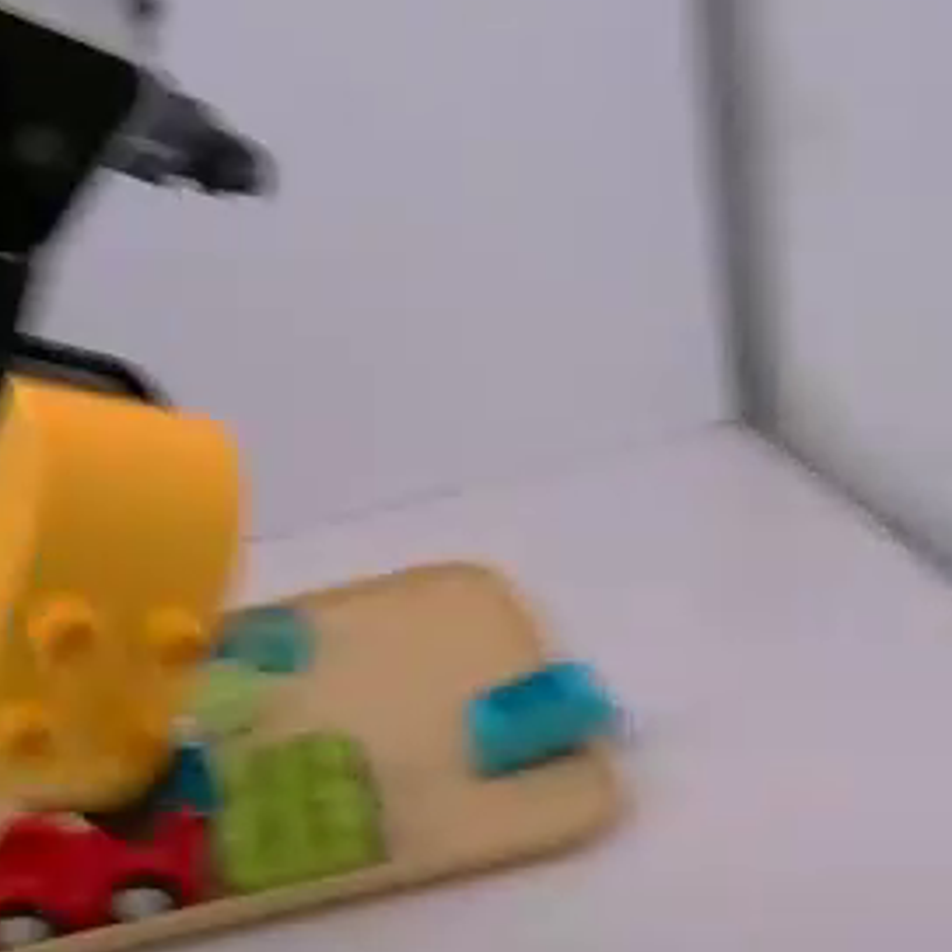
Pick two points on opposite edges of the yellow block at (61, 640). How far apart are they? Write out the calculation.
True size ≈ 5.3 cm
Edges: (10, 795), (141, 403)
Size in the image = √((141 - 10)² + (795 - 403)²) = 413 px
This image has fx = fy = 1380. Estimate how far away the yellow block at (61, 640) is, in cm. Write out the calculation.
Depth = focal length × true size / size in the image = 1380 × 5.3 / 413 = 17.7 cm
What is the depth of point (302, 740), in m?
0.582
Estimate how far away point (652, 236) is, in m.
0.824
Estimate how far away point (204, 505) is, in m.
0.180
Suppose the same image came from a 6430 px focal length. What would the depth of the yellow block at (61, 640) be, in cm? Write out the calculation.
Depth = focal length × true size / size in the image = 6430 × 5.3 / 413 = 82.5 cm
